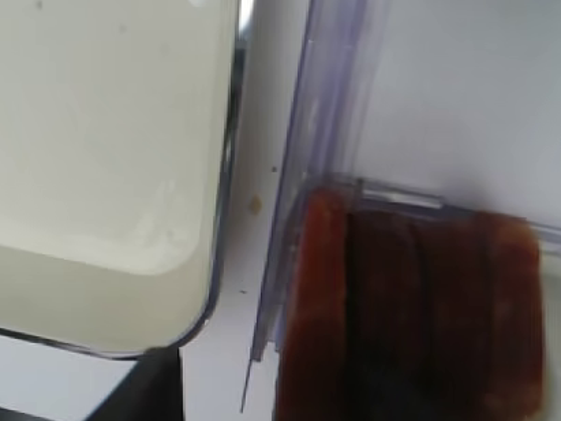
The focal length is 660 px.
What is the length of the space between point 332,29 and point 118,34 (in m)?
0.050

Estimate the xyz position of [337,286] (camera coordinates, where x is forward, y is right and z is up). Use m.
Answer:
(0.119, 0.010, -0.014)

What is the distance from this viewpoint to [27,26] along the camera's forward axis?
0.523 ft

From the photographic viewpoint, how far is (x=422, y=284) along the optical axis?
0.413ft

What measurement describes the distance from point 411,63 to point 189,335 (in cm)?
8.3

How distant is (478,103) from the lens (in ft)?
0.501

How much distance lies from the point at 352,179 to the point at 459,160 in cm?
2.6

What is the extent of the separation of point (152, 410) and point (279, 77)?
8.9 centimetres

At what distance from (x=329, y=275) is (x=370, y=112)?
0.053 m

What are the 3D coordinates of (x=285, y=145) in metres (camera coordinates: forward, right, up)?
(0.165, 0.001, 0.016)

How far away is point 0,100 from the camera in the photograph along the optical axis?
0.557ft

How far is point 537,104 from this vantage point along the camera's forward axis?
0.151 meters

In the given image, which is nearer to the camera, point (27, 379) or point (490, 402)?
point (490, 402)

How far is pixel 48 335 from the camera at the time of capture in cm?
17.4

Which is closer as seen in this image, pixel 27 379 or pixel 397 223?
pixel 397 223

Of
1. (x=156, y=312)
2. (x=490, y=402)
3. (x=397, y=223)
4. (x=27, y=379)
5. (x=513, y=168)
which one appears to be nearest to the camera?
(x=490, y=402)

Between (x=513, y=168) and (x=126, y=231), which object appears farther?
(x=126, y=231)

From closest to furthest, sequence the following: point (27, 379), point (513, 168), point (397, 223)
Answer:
1. point (397, 223)
2. point (513, 168)
3. point (27, 379)

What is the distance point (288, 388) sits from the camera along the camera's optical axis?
0.388 feet

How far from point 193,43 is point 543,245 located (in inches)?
3.80

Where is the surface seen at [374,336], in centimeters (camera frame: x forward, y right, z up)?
(12.5, 1.8, -2.4)

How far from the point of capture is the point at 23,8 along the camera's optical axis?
157 millimetres

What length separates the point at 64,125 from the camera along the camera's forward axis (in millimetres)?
171
